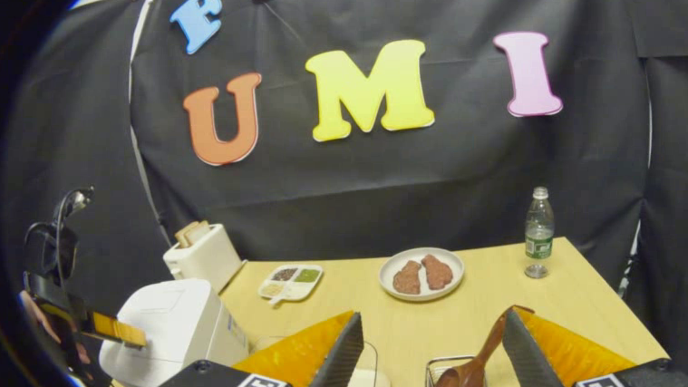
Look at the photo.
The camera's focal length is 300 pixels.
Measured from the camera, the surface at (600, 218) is 27.5 inches away.
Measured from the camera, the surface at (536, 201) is 19.6 inches away.
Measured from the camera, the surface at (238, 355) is 16.9 inches away.
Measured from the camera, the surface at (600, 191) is 26.8 inches away.
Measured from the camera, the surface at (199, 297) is 17.4 inches away.
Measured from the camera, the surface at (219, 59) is 33.6 inches away.
